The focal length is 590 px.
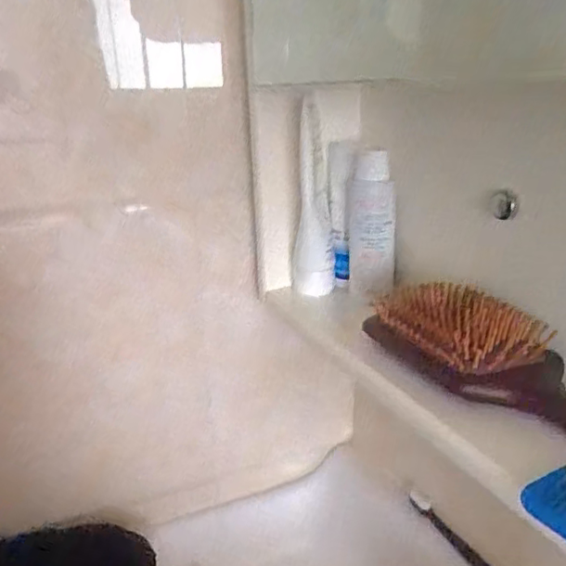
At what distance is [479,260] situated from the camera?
0.41 m

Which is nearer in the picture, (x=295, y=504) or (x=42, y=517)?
(x=42, y=517)

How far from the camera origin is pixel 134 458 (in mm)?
553

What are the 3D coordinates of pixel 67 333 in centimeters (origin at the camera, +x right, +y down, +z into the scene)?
(-18.2, 4.3, 49.4)

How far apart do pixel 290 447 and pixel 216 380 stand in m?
0.12

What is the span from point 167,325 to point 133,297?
42 mm

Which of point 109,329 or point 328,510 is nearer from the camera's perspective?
point 109,329

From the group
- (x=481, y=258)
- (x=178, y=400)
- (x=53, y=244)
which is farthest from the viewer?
(x=178, y=400)

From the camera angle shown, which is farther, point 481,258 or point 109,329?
point 109,329

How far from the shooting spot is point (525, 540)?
0.53 metres

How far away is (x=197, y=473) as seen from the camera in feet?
1.91

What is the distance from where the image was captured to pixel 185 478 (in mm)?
578

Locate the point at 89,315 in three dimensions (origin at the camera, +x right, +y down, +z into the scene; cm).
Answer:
(-16.5, 2.7, 50.0)

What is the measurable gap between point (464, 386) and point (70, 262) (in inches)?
12.88

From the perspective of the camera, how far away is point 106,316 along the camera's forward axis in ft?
1.66

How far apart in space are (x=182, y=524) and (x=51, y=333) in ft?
0.77

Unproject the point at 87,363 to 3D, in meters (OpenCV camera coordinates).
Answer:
(-0.169, 0.070, 0.508)

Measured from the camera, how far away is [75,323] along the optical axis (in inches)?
19.54

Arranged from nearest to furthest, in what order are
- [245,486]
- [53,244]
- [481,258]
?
1. [481,258]
2. [53,244]
3. [245,486]

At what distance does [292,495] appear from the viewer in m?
0.62

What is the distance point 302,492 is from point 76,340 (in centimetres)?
28.8

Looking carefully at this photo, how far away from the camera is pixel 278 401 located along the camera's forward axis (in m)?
0.60

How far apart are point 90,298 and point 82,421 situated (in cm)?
11.5
